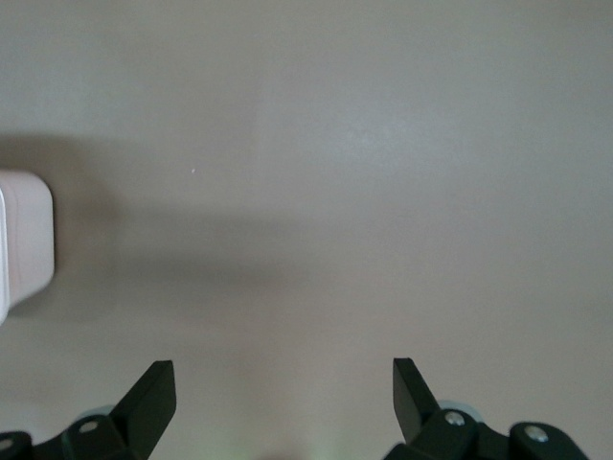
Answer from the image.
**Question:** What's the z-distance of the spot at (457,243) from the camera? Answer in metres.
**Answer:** About 0.606 metres.

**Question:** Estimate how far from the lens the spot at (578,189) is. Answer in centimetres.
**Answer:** Looks like 58.7 centimetres.

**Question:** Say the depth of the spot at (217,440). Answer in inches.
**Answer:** About 26.7 inches from the camera.

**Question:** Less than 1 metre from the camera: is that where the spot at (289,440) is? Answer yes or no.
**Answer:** yes

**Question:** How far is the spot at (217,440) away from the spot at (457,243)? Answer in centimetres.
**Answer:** The distance is about 55.4 centimetres.

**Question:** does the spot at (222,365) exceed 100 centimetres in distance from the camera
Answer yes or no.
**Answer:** no

